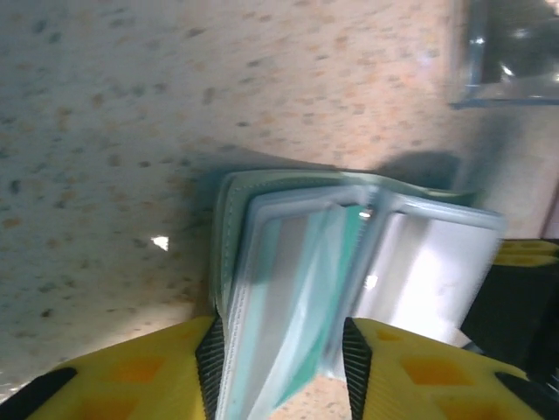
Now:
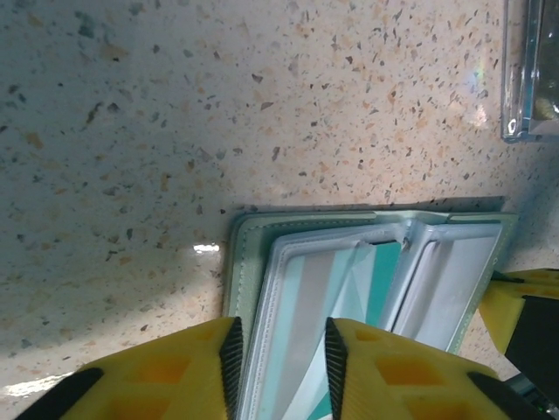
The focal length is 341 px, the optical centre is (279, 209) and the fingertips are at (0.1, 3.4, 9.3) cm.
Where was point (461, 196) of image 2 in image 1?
[412, 163]
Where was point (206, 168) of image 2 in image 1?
[120, 106]
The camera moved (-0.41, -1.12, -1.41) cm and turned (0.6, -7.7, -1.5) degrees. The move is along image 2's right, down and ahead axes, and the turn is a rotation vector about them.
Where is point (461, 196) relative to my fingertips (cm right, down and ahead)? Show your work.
Match in image 1: (412, 163)
Lens distortion: small
With the camera's turn undone = (412, 163) rotated by (-0.6, 7.7, 1.5) degrees = (469, 168)
Shift in y = 168 - 196 = -28 px
Pixels from centre = 168 - 209 = -41 px
Depth = (focal length · move down - pixels from centre · move ahead) / shift = (341 · (-1.12) - (-41) · (-1.41)) / (-28) = (-381.92 - 57.81) / (-28) = -439.73 / (-28) = 15.7 cm
Right of the camera = (x - centre x) · depth / focal length = (461 - 279) · 15.7 / 341 = 8.4 cm
Down from the camera = (y - centre y) · depth / focal length = (196 - 209) · 15.7 / 341 = -0.6 cm
Offset = (right, down, depth) - fingertips = (8.4, -0.6, 15.7) - (0.1, 3.4, 9.3) = (8.3, -4.0, 6.4) cm
Between the fingers? no
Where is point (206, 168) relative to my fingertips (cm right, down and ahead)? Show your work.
Match in image 1: (120, 106)
Lens distortion: small
With the camera's turn undone = (120, 106) rotated by (-0.6, 7.7, 1.5) degrees = (176, 112)
Shift in y = 112 - 168 = -56 px
Pixels from centre = 112 - 209 = -97 px
Depth = (focal length · move down - pixels from centre · move ahead) / shift = (341 · (-1.12) - (-97) · (-1.41)) / (-56) = (-381.92 - 136.77) / (-56) = -518.69 / (-56) = 9.3 cm
Right of the camera = (x - centre x) · depth / focal length = (206 - 279) · 9.3 / 341 = -2.0 cm
Down from the camera = (y - centre y) · depth / focal length = (168 - 209) · 9.3 / 341 = -1.1 cm
Offset = (right, down, depth) - fingertips = (-2.0, -1.1, 9.3) - (0.1, 3.4, 9.3) = (-2.1, -4.5, 0.0) cm
Between the fingers? no
